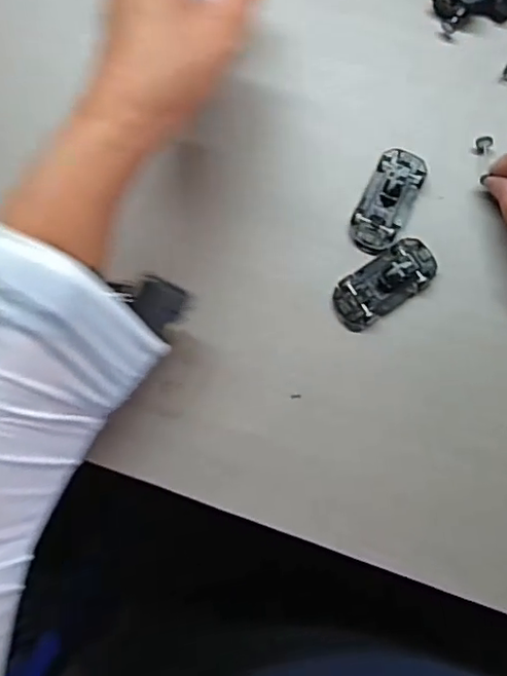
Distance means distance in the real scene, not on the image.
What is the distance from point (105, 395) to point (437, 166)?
236mm

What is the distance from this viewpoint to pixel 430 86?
370 mm

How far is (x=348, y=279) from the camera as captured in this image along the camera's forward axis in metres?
0.355

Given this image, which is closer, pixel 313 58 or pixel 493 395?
pixel 493 395

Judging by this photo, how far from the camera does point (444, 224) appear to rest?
1.162 ft

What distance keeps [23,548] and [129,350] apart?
0.328 ft

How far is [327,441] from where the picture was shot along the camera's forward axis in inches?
13.97

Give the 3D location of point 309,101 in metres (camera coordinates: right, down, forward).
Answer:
(0.038, -0.159, 0.385)

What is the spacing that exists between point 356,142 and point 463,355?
0.153 meters

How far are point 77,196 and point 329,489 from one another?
205 mm

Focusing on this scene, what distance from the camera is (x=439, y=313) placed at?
350 millimetres

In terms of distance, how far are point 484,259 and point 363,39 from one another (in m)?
0.171

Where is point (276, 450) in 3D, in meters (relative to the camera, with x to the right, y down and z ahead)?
(0.015, 0.062, 0.357)

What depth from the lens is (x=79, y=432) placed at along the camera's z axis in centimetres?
32.3

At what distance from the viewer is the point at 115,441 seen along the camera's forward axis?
1.206 ft

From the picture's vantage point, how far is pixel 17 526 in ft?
1.018

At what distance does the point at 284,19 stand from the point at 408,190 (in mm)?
149

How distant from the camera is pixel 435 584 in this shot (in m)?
0.333

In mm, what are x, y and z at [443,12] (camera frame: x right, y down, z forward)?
(126, -217, 365)
